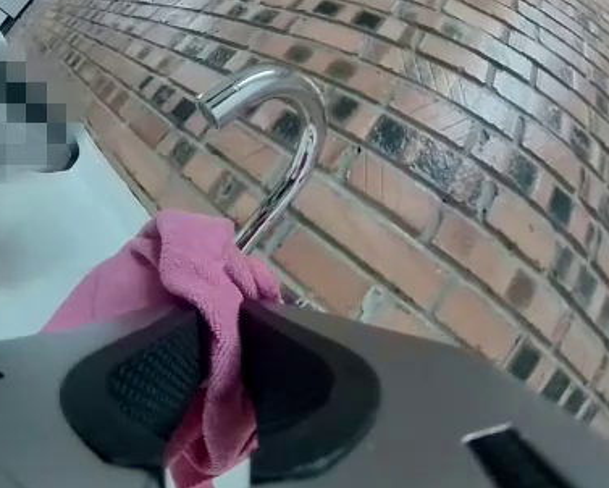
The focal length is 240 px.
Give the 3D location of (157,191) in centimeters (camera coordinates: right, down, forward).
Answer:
(-22.4, -7.4, 32.3)

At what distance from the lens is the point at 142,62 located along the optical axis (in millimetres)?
347

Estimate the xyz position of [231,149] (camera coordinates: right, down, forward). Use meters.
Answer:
(-0.099, -0.132, 0.316)

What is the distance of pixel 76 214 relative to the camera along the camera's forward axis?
251mm

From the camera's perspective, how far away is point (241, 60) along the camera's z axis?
0.32m

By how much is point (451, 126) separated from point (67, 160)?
40.8 cm

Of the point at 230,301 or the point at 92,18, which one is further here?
the point at 92,18

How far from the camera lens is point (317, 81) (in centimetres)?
31.0

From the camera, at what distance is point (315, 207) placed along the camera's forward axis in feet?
0.99

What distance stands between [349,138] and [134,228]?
1.065 feet

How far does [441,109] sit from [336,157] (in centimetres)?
16.1

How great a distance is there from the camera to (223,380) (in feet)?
0.33

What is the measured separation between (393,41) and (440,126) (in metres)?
0.16

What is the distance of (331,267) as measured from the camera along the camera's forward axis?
29.7cm

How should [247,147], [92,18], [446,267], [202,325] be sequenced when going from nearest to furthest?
[202,325], [446,267], [247,147], [92,18]

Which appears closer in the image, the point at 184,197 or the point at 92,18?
the point at 184,197

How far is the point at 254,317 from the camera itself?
101mm

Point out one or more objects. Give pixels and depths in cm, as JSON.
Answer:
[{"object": "cloth", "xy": [202, 309], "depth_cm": 9.6}, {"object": "faucet", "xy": [310, 143], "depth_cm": 19.8}]
